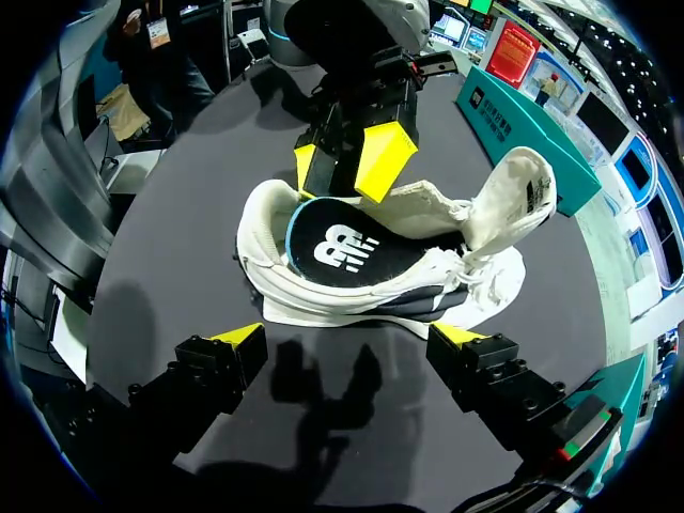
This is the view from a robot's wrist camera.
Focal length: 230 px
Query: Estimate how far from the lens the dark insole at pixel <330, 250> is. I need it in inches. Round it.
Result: 6 inches
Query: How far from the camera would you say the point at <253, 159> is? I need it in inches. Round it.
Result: 11 inches
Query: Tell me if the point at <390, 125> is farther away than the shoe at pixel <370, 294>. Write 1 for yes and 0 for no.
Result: 0
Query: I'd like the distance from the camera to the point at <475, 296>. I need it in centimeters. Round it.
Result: 17 centimeters
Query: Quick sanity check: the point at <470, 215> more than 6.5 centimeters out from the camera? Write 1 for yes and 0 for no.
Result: 1
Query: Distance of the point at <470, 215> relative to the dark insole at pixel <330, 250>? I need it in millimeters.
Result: 105 millimeters
